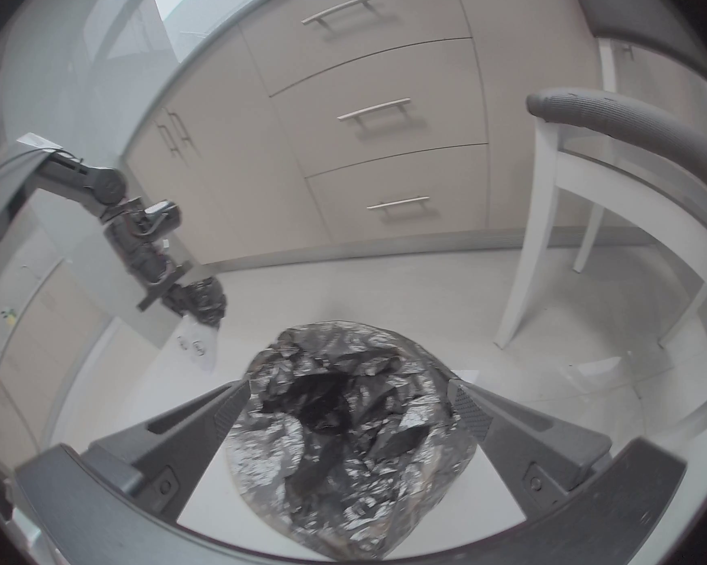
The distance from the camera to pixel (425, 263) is twenty-five inches.
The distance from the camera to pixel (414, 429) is six inches.
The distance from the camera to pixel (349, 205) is twenty-two inches.
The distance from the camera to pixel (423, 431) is six inches.
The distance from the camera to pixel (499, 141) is thirteen inches.
